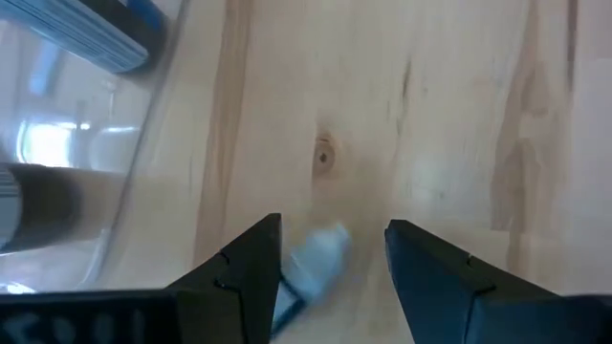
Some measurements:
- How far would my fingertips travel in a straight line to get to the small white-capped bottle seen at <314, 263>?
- 0.7in
